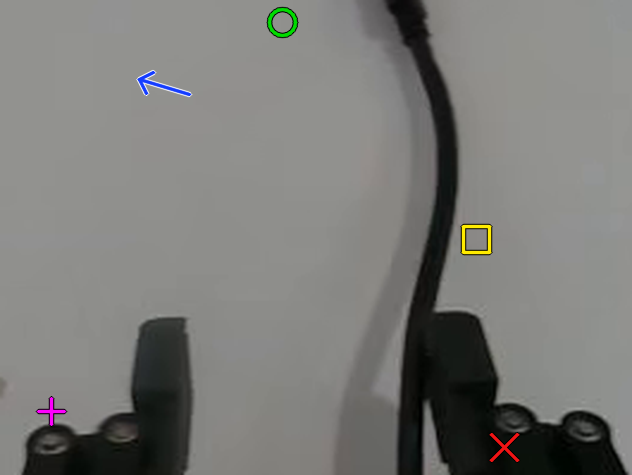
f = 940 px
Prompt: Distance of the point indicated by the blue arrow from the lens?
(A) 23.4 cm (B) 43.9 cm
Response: A

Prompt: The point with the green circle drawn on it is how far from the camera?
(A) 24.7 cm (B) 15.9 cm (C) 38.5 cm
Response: A

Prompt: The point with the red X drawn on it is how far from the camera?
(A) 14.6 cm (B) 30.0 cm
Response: A

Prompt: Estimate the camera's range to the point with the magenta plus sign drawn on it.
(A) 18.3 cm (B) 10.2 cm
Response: A

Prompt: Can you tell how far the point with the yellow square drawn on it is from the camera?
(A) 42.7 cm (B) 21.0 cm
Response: B

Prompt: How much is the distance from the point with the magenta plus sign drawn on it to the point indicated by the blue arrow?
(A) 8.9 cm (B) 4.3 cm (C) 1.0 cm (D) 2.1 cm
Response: A

